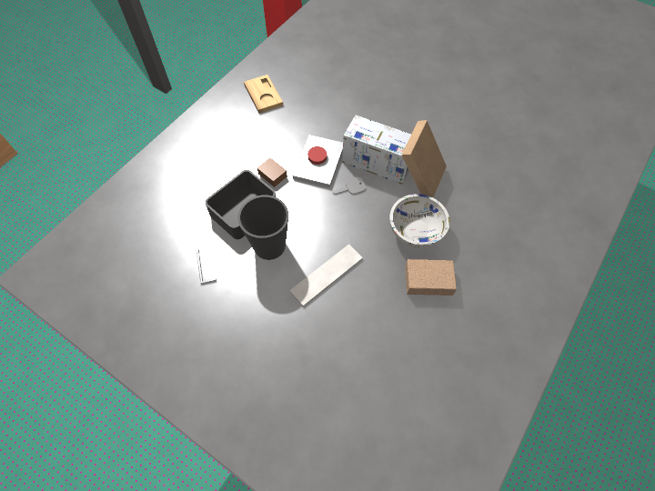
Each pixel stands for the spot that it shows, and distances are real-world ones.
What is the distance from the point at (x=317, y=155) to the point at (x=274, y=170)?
2.8 in.
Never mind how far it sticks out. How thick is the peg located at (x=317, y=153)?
1.2 in.
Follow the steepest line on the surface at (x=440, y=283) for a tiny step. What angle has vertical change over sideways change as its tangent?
0 degrees.
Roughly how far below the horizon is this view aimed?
61 degrees.
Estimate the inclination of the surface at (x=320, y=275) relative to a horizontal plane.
0 degrees.
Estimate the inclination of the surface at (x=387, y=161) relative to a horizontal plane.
90 degrees.
